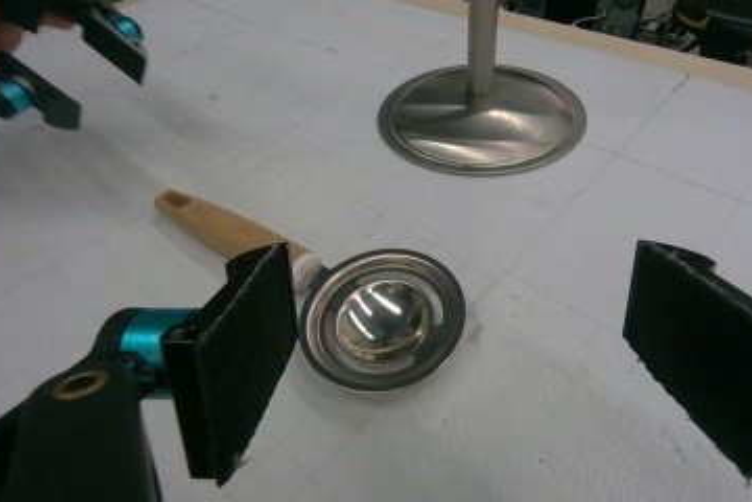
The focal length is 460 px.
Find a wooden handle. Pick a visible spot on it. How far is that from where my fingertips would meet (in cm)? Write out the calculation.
Where the fingertips would meet: at (449, 277), depth ≈ 11.2 cm
Wooden handle: at (205, 220), depth ≈ 24.4 cm
Forward = object depth - fingertip depth = 24.4 - 11.2 = 13.2 cm
Right of the fingertips ≈ -12.0 cm
Down from the fingertips ≈ -2.3 cm
Straight-line distance = √(forward² + right² + down²) = √(13.2² + (-12.0)² + (-2.3)²) = 18.0 cm
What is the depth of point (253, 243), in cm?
22.6
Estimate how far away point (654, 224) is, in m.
0.241
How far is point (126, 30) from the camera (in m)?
0.271
